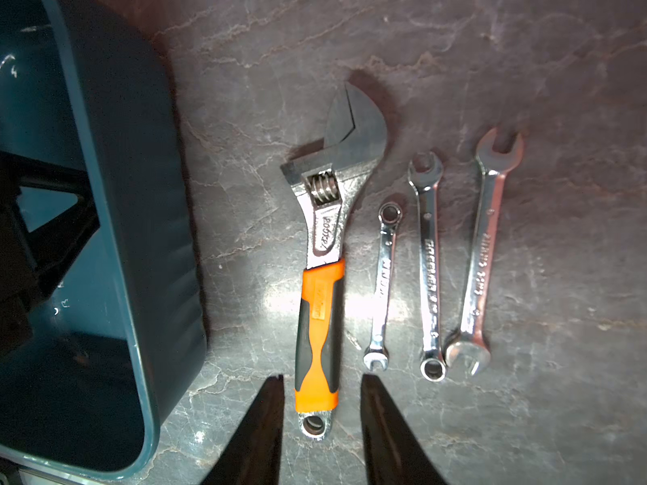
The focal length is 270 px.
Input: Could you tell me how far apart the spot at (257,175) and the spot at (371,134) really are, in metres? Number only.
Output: 0.070
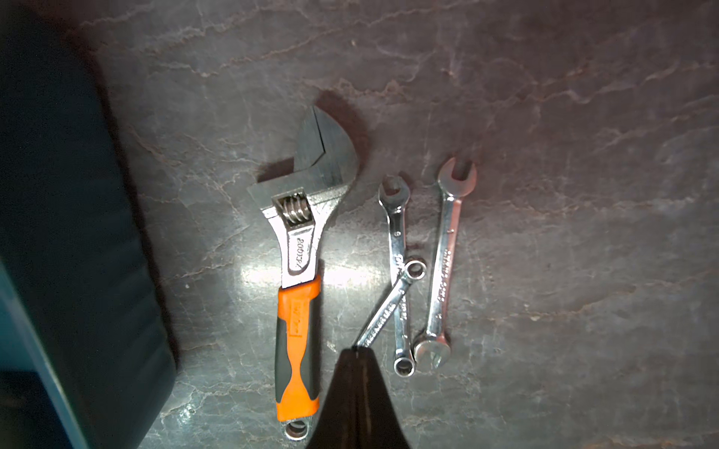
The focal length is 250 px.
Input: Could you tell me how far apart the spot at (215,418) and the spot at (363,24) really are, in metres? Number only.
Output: 0.254
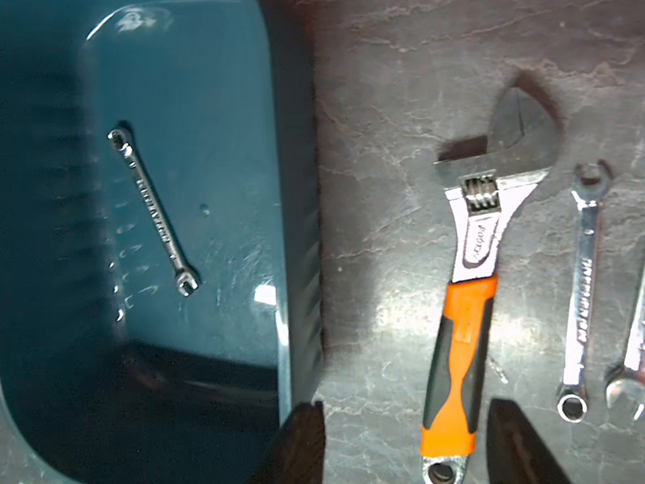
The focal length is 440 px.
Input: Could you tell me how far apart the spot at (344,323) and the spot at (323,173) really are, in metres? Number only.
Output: 0.080
